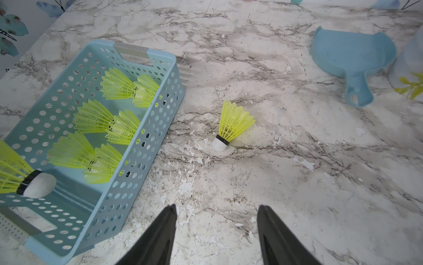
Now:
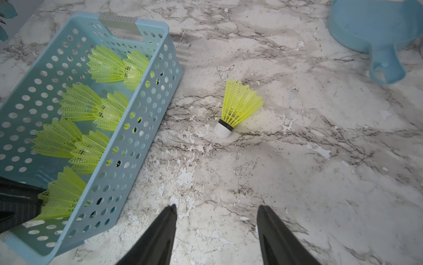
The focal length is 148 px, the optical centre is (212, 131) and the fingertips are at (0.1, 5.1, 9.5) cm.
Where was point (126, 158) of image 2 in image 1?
[135, 169]
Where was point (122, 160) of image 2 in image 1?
[132, 171]
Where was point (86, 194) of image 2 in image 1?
[101, 202]
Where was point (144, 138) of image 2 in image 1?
[150, 151]
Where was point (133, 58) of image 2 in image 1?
[142, 80]
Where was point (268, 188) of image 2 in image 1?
[260, 196]
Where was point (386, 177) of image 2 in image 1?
[361, 187]
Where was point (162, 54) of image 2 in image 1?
[170, 79]
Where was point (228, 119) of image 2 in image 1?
[225, 134]
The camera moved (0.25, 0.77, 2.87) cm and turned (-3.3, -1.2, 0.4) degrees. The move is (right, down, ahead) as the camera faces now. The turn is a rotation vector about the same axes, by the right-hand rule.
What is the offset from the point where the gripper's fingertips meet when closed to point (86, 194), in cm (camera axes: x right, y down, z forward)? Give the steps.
Same point in image 1: (101, 202)
Lens distortion: small
Without the rotation = (101, 202) rotated by (3.3, 1.2, -0.4) degrees = (109, 192)
Shift in x = 109 − 86 = 23 px
Pixels from centre = 109 − 212 = -103 px
Depth = (focal length × move right − pixels from centre × move ahead) / shift = (148 × 0.25 − (-103) × 2.87) / 23 = (37 − (-295.61)) / 23 = 332.61 / 23 = 14.5 cm
Right of the camera ≈ -12.4 cm
Down from the camera ≈ 5.8 cm
Offset = (right, down, depth) − fingertips = (-12.4, 5.8, 14.5) − (0.1, 5.1, 9.5) = (-12.5, 0.7, 5.0) cm
Between the fingers? no
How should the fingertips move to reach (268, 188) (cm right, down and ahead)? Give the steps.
Same point in image 1: (260, 196)
Lens distortion: small
Without the rotation = (260, 196) rotated by (3.3, 1.2, -0.4) degrees = (263, 186)
Shift in x = 263 − 268 = -5 px, too small to triangulate
Depth ≈ 20.8 cm
Right of the camera ≈ 7.9 cm
Down from the camera ≈ 7.4 cm
Offset = (right, down, depth) − fingertips = (7.9, 7.4, 20.8) − (0.1, 5.1, 9.5) = (7.8, 2.3, 11.3) cm
Between the fingers? no
